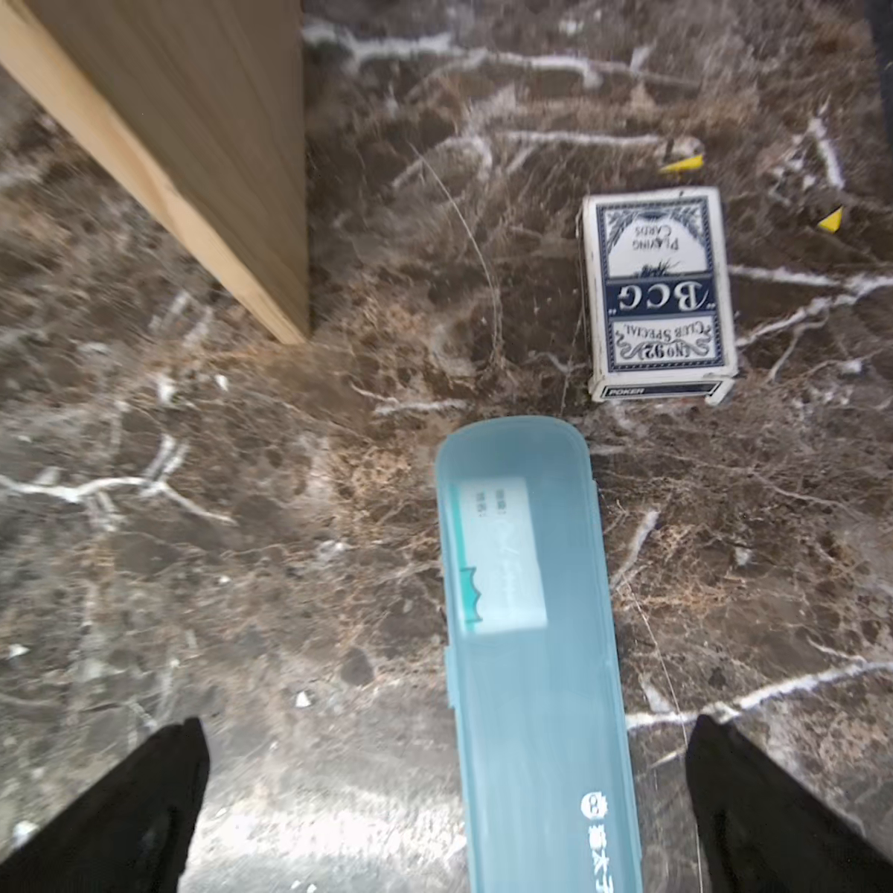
- Could the fingertips reach the playing-card box at x=658, y=283 by traveling at most 50 cm in a straight line? Reply YES or NO.
- YES
- Toward the light blue case at x=533, y=677, does the playing-card box at x=658, y=283 need to move up or down in the image?
- Down
- How should the gripper move laterally to line up with the light blue case at x=533, y=677: to the right or to the left?
- Right
